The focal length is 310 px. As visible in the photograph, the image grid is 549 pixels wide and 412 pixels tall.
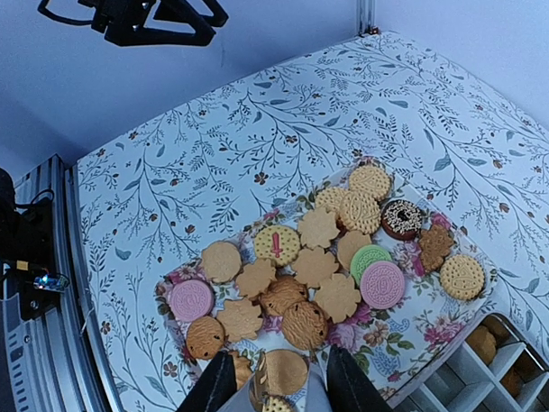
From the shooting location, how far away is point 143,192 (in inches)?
15.19

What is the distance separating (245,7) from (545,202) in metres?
0.580

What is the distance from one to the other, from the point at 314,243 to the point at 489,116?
1.201 ft

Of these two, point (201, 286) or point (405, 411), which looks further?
point (201, 286)

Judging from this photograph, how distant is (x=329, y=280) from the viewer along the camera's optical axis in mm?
258

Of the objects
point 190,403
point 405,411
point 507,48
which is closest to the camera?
point 190,403

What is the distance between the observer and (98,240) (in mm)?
351

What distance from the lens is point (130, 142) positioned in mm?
454

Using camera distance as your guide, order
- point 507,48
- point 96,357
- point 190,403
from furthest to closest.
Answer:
point 507,48 → point 96,357 → point 190,403

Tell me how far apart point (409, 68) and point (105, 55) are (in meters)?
0.530

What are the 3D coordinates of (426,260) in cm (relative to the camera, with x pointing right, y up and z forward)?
(14.6, -5.3, 26.7)

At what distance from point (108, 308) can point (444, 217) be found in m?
0.377

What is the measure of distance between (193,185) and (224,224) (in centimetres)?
7.7

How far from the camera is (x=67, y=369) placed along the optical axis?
25.4 cm

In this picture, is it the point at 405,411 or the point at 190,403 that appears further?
the point at 405,411

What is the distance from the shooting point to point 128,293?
0.303 meters

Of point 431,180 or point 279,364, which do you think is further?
point 431,180

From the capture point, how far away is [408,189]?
32.0 cm

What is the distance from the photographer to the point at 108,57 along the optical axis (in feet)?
1.393

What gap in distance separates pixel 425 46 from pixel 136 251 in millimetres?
646

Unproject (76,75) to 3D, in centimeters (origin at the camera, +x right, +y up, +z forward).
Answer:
(-33.4, 21.9, 41.1)

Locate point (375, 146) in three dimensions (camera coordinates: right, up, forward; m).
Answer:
(0.131, 0.077, 0.380)

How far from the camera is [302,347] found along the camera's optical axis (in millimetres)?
242
